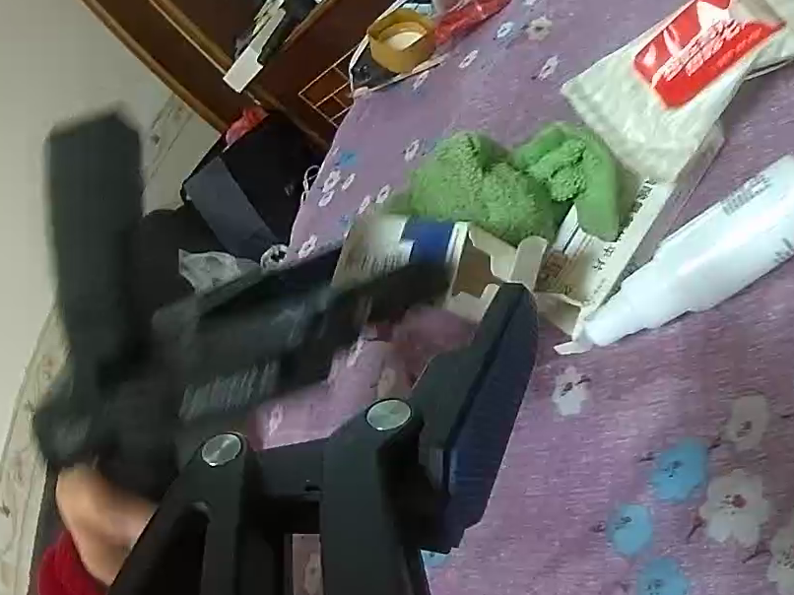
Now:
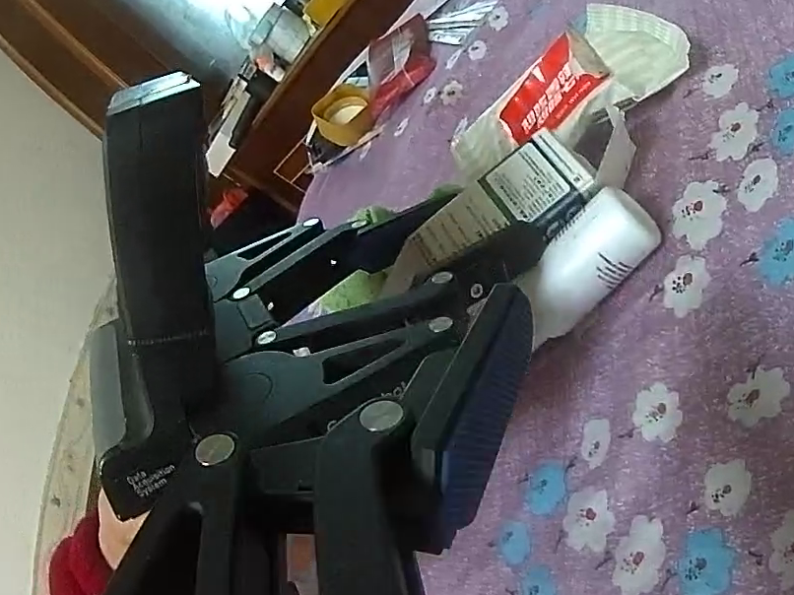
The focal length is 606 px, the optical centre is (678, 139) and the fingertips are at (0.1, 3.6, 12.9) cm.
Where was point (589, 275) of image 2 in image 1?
[765, 242]
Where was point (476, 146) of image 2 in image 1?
[598, 87]
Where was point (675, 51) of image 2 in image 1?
out of view
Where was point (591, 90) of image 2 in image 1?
[762, 39]
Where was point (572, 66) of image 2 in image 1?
[736, 12]
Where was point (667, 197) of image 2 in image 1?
out of view
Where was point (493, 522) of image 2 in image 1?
[599, 504]
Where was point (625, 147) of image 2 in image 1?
[778, 106]
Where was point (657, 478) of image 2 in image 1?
out of view
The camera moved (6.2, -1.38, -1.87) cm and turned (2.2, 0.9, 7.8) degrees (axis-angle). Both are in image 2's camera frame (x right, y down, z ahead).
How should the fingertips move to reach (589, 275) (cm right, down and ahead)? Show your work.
In image 1: (765, 242)
Lens distortion: small
Corrected for the turn = (765, 242) rotated by (-2.2, -0.9, -7.8) degrees = (771, 254)
Parallax in x = 771 - 589 = 182 px
Pixels from centre = 771 - 678 = 93 px
Depth = (focal length × move right - pixels from centre × move ahead) / parallax = (606 × 6.2 - 93 × (-1.87)) / 182 = (3757.2 - (-173.91)) / 182 = 3931.11 / 182 = 21.6 cm
Right of the camera ≈ -3.2 cm
Down from the camera ≈ 5.0 cm
Offset = (right, down, depth) - fingertips = (-3.2, 5.0, 21.6) - (0.1, 3.6, 12.9) = (-3.3, 1.4, 8.7) cm
Between the fingers? no
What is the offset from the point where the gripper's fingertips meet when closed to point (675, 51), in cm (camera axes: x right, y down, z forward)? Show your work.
In image 1: out of view, so can't triangulate
Depth by eye ≈ 27.9 cm
Right of the camera = (x - centre x) × depth / focal length = (675 - 678) × 27.9 / 606 = -0.1 cm
Down from the camera = (y - centre y) × depth / focal length = (51 - 139) × 27.9 / 606 = -4.1 cm
Offset = (right, down, depth) - fingertips = (-0.1, -4.1, 27.9) - (0.1, 3.6, 12.9) = (-0.2, -7.7, 15.0) cm
Between the fingers? no
